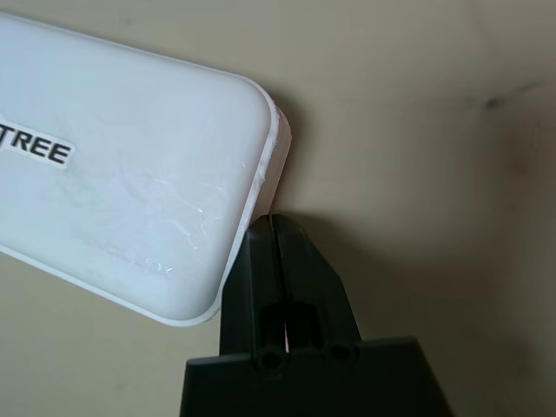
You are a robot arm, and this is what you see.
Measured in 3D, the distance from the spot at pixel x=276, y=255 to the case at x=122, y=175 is 6.4 centimeters.
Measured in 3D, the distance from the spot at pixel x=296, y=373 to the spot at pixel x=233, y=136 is 7.6 centimeters.
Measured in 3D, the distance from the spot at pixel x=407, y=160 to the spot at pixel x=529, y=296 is 6.5 centimeters.
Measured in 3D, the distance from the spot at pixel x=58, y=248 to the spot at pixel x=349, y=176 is 11.3 centimeters.
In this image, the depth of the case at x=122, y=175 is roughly 12.0 centimeters.
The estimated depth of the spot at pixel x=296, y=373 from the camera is 6.2 centimeters.
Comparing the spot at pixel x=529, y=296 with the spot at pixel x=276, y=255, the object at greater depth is the spot at pixel x=529, y=296.
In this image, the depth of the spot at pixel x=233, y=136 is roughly 11.3 centimeters.
